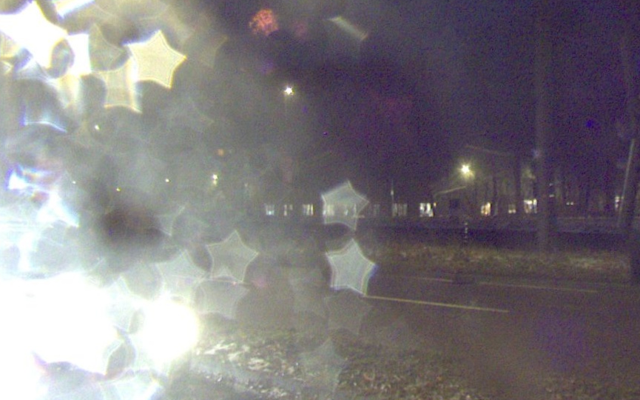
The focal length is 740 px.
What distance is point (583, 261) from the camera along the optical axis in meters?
15.4

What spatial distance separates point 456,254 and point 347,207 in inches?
2286

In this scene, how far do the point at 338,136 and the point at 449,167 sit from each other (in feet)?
63.9

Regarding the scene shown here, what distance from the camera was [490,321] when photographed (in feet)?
31.2

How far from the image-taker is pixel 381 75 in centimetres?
6329

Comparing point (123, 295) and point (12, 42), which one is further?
point (12, 42)

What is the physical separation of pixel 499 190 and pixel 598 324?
46.1 m

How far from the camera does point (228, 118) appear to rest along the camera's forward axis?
7516 cm

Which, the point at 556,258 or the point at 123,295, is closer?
the point at 123,295

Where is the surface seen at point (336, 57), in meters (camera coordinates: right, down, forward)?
(1.57, -12.25, 65.53)

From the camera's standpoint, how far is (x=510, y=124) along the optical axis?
204ft

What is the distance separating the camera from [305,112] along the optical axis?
231ft

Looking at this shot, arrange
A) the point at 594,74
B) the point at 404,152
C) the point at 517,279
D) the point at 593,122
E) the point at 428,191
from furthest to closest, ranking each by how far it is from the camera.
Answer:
the point at 428,191 > the point at 404,152 > the point at 594,74 > the point at 593,122 > the point at 517,279

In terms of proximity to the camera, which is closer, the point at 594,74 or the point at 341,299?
the point at 341,299

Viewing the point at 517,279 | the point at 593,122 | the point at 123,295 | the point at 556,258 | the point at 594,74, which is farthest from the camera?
the point at 594,74

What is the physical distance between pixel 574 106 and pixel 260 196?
33.0 metres

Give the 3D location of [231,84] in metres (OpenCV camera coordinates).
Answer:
(-8.72, -11.37, 75.54)

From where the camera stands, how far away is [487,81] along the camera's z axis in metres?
65.9

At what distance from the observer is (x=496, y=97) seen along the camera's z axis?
63.7m

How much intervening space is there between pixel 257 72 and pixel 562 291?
69.2m

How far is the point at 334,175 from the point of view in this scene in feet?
217

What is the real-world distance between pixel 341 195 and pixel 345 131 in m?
5.76

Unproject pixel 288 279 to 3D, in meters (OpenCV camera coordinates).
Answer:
(-0.66, 1.66, 16.04)
